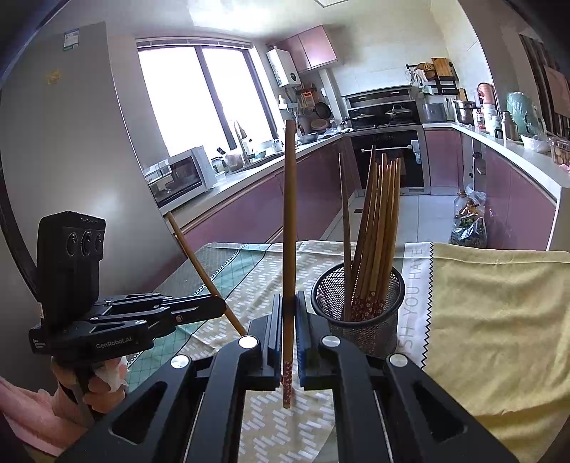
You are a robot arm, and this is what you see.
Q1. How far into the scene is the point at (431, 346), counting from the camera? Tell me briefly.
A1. Relative to the camera, the point at (431, 346) sits at a depth of 0.19 m.

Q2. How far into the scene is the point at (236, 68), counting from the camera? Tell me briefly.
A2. Relative to the camera, the point at (236, 68) sits at a depth of 1.77 m.

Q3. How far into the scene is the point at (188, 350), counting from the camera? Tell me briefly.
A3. Relative to the camera, the point at (188, 350) sits at a depth of 0.31 m.

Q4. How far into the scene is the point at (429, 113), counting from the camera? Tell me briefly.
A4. Relative to the camera, the point at (429, 113) sits at a depth of 1.60 m.

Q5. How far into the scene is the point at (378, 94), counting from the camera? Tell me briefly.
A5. Relative to the camera, the point at (378, 94) sits at a depth of 1.99 m.

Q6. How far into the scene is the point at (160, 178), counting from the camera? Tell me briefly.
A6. Relative to the camera, the point at (160, 178) sits at a depth of 0.89 m.

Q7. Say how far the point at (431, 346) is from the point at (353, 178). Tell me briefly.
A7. Going straight from the point at (431, 346) to the point at (353, 178) covers 2.45 m.

